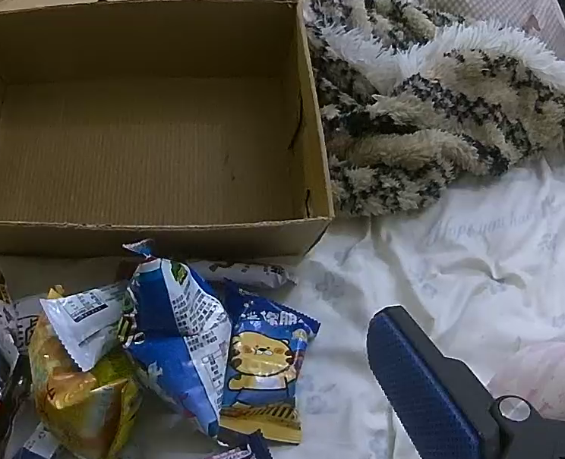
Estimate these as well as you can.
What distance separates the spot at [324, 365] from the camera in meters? 0.303 meters.
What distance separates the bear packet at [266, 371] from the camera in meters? 0.255 meters.
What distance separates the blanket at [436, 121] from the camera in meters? 0.388 meters.
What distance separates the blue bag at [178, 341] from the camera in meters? 0.213 meters.
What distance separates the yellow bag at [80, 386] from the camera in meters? 0.211 meters.
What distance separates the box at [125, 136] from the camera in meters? 0.385 meters.
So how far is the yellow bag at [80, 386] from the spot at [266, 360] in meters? 0.104 meters.
